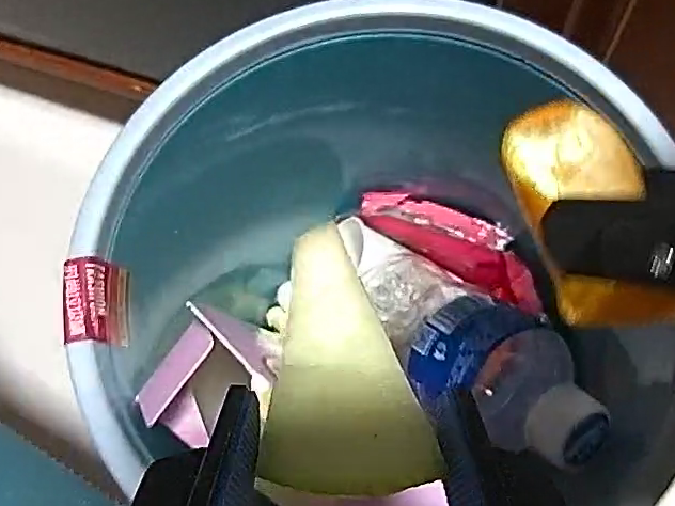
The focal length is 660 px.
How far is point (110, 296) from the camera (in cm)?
22.7
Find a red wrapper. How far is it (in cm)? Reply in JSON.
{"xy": [448, 235], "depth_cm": 37.4}
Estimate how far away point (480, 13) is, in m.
0.252
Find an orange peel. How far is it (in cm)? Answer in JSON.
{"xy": [565, 160], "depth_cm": 14.8}
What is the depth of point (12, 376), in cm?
65.5
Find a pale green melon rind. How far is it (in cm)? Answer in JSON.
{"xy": [341, 384], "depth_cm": 12.7}
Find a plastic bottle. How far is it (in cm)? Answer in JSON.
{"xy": [501, 363], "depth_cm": 26.7}
